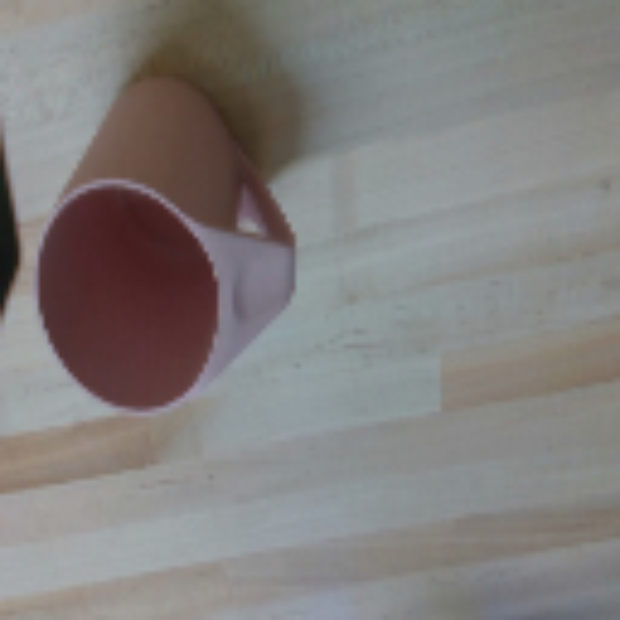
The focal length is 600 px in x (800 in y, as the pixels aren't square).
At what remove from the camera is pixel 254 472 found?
1.284 feet

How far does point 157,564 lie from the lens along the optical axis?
1.376 feet

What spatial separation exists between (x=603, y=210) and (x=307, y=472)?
211 millimetres

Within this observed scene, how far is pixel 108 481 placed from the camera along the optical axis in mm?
392

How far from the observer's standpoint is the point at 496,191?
321 mm

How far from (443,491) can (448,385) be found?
2.55 inches

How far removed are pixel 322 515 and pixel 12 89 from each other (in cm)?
26.6

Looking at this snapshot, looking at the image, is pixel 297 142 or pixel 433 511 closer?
pixel 297 142

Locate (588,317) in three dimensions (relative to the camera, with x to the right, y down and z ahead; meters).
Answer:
(0.162, 0.004, 0.353)

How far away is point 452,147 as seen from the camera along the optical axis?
312 mm

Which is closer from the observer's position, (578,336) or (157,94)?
(157,94)

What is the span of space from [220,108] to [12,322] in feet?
0.512

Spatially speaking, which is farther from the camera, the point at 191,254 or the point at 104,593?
the point at 104,593

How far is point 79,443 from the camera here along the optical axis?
1.245 ft

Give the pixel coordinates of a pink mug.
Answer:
(147, 273)

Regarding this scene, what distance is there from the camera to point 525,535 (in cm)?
41.7

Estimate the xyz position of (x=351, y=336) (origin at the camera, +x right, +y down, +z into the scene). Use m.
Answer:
(0.024, 0.013, 0.354)

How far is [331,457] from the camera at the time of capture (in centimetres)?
38.8
